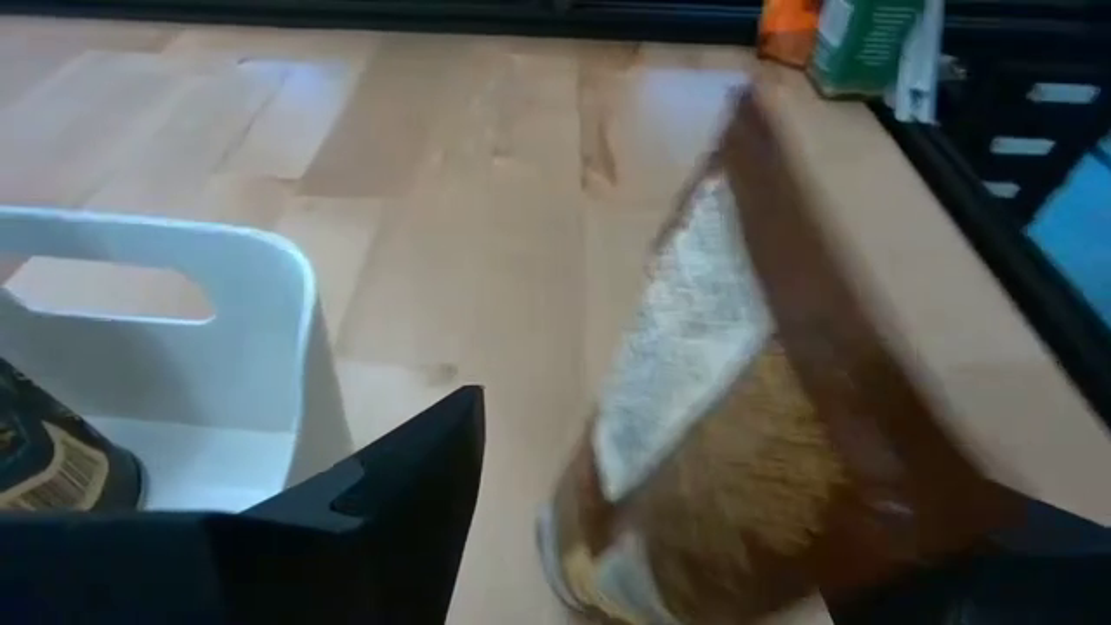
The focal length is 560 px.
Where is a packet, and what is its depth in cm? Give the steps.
Location: (785, 25)
Edges: (759, 25), (815, 35)
Size in pixels = sqrt((815 - 759)^2 + (35 - 25)^2) = 57 px
Real size ≈ 3.9 cm
Distance = focal length * real size / size in pixels = 560 * 3.9 / 57 = 38.3 cm
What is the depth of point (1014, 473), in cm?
18.5
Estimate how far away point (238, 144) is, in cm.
30.0
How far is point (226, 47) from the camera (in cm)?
38.0
